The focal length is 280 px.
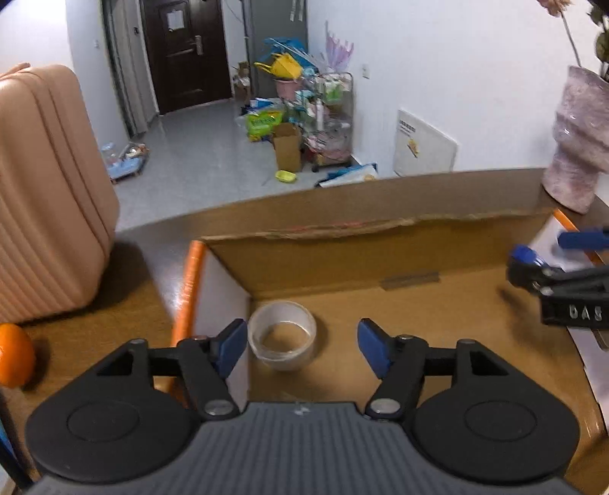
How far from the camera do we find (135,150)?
86.22 inches

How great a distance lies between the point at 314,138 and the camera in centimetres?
174.3

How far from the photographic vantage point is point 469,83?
67.9 centimetres

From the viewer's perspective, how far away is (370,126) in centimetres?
143.4

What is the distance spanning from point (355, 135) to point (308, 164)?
0.39 metres

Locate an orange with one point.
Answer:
(15, 354)

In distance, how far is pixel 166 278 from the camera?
0.25 meters

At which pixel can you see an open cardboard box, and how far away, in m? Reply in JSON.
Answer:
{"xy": [380, 243], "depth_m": 0.196}

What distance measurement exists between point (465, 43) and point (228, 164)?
1799 millimetres

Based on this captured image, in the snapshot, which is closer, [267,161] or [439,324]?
[439,324]

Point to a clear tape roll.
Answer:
(282, 335)

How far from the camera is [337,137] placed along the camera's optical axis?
1.72m

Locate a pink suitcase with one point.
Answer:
(50, 190)

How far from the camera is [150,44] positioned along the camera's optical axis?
2.69m

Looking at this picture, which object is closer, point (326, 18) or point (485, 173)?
point (485, 173)

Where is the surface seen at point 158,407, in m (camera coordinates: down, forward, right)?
(0.036, 0.054, -0.034)

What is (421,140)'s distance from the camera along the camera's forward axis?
1.01m

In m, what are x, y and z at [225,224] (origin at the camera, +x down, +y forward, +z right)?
(-0.033, 0.301, -0.084)

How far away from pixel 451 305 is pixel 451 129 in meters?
0.90

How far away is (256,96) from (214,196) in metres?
1.31

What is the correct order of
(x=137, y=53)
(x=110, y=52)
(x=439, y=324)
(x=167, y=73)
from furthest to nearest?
1. (x=167, y=73)
2. (x=137, y=53)
3. (x=110, y=52)
4. (x=439, y=324)
